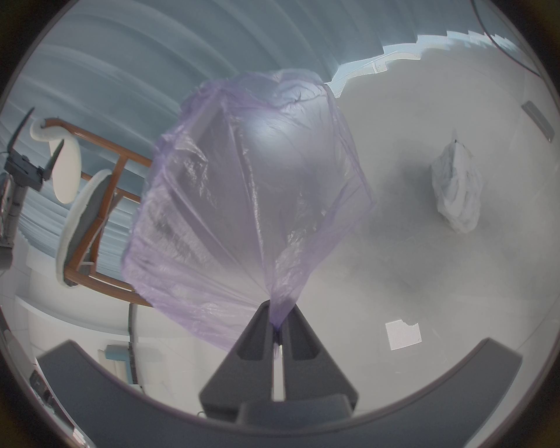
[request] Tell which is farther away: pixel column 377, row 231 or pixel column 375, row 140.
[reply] I think pixel column 375, row 140.
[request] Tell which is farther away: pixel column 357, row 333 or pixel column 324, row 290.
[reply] I think pixel column 324, row 290.
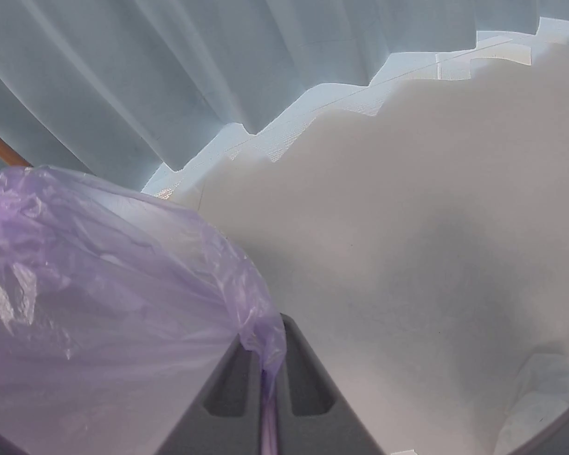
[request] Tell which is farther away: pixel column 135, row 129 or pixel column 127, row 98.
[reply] I think pixel column 135, row 129.
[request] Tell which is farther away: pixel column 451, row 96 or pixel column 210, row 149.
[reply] I think pixel column 210, row 149.
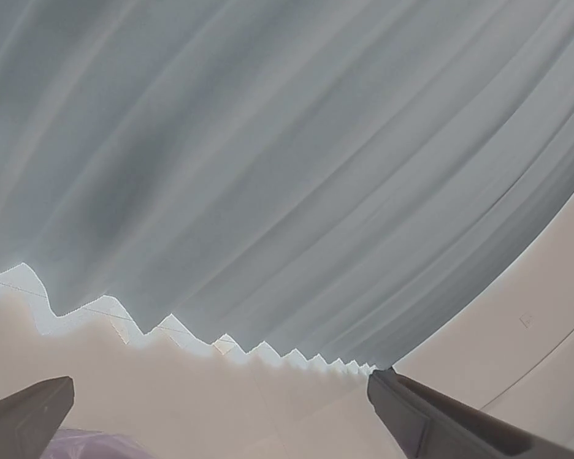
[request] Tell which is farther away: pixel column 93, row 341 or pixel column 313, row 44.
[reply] I think pixel column 93, row 341.
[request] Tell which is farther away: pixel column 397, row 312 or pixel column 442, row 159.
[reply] I think pixel column 397, row 312.
